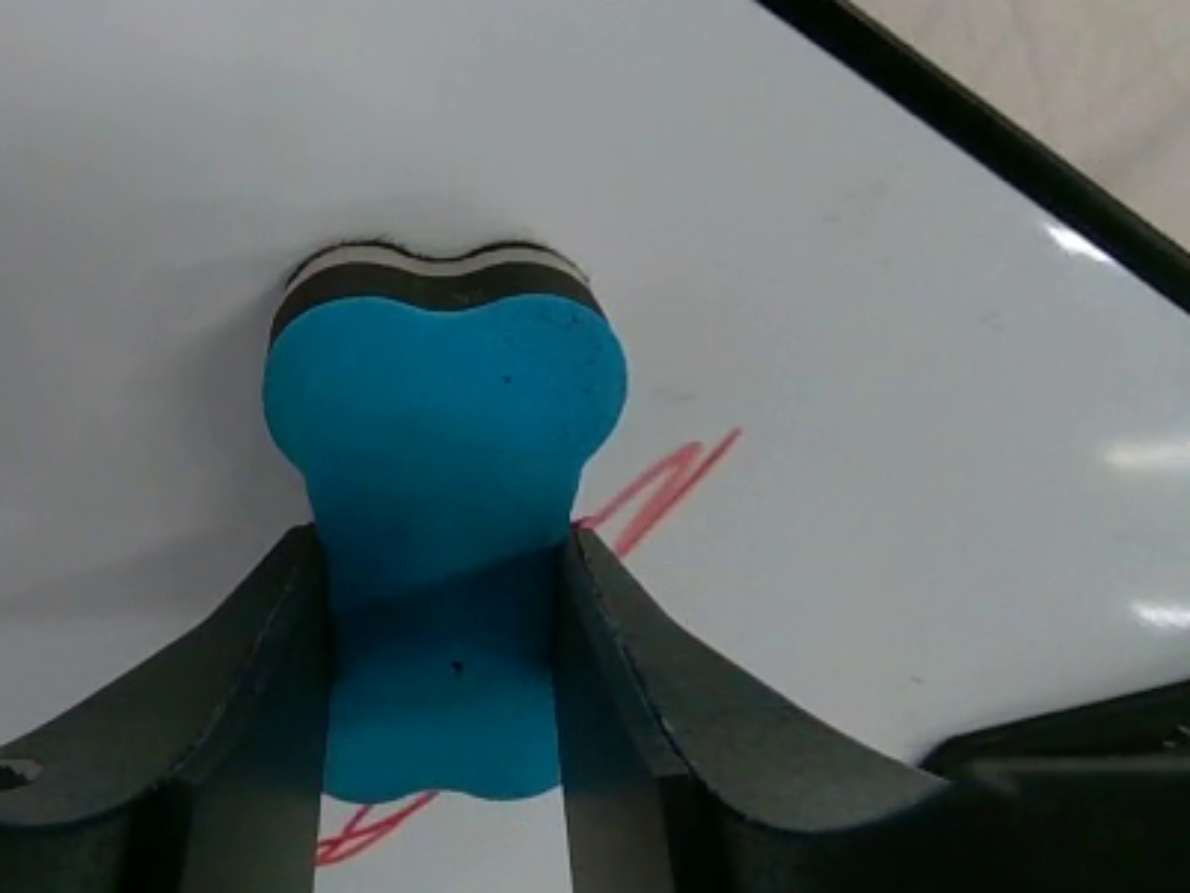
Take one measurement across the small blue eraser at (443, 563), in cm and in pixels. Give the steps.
True size ≈ 6.8 cm
Endpoints: (443, 262), (443, 790)
Size in pixels = 790 − 262 = 528 px
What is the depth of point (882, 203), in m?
0.137
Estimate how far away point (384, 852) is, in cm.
18.3
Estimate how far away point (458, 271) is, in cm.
13.6
